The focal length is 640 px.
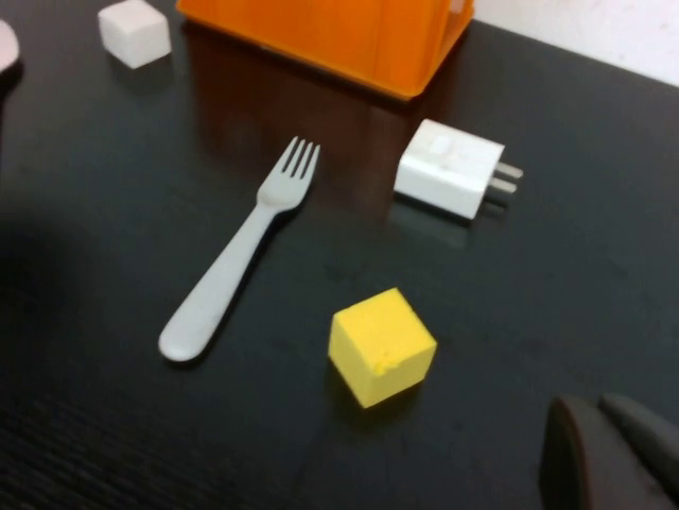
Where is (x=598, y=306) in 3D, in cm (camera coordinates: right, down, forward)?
(14.3, 2.0, 35.5)

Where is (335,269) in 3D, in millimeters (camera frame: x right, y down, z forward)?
(-1, 0, 355)

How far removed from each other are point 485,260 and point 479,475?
12.6cm

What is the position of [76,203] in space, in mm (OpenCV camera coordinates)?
(-149, -37, 369)

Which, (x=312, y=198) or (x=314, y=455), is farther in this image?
(x=312, y=198)

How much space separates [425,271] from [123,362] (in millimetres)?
166

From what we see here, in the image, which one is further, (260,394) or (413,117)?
(413,117)

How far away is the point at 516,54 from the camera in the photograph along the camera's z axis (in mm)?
498

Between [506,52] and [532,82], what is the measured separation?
0.04 meters

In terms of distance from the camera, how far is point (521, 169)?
41.9cm

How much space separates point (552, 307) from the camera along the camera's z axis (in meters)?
0.35

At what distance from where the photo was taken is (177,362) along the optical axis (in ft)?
1.02

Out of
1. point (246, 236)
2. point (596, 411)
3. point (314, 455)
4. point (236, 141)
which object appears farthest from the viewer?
point (236, 141)

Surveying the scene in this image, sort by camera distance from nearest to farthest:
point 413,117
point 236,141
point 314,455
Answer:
point 314,455 < point 236,141 < point 413,117

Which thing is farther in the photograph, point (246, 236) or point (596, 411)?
point (246, 236)

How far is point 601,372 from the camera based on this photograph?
329 millimetres

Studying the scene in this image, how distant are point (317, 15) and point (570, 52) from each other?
0.21m

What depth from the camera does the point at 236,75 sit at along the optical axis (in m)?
0.46

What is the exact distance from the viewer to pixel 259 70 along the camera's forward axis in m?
0.46

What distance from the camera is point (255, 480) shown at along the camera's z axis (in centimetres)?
28.1

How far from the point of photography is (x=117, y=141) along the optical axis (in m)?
0.40

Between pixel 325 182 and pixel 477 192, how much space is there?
0.09 m

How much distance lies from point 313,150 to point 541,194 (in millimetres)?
147
